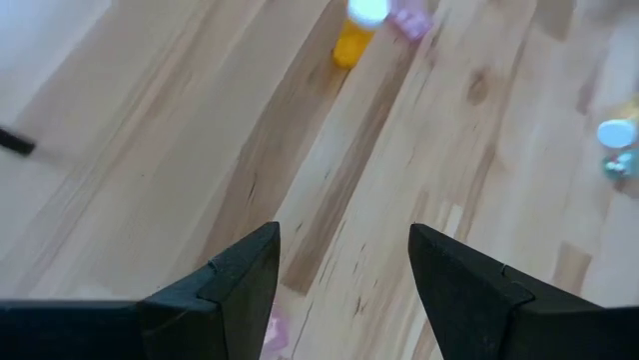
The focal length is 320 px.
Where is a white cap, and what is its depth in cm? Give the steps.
Position in the image: (362, 16)
Edge pixels: (348, 15), (388, 15)
Span in the image = 388 - 348 = 40 px
Physical span ≈ 2.6 cm
Distance = focal length × physical span / span in the image = 320 × 2.6 / 40 = 20.8 cm
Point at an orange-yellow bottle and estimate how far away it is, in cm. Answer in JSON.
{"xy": [353, 38], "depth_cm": 23.3}
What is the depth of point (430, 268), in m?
0.09
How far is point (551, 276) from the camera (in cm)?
27.1
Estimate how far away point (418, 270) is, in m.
0.10
